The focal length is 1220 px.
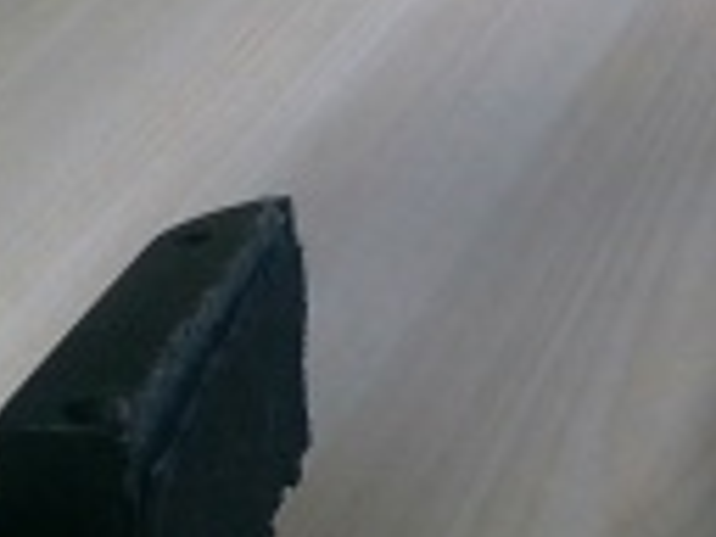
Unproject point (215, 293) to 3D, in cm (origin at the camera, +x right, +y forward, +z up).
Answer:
(-0.9, 8.7, -0.2)

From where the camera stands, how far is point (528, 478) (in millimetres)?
160

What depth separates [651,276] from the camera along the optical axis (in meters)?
0.174

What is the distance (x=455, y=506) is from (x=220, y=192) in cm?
6.1

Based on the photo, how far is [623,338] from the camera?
16.9 cm

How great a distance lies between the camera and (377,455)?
0.538 feet

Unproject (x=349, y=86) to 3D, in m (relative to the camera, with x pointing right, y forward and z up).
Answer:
(-0.001, 0.198, 0.029)

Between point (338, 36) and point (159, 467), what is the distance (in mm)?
139

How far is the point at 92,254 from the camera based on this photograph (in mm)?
185

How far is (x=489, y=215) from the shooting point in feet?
0.599

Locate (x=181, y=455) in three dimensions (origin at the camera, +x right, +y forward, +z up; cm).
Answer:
(-1.0, 7.7, -1.1)

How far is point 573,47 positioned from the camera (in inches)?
7.81

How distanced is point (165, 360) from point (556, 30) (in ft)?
0.451

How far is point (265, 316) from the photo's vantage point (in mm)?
93

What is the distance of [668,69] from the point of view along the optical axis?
0.194 m
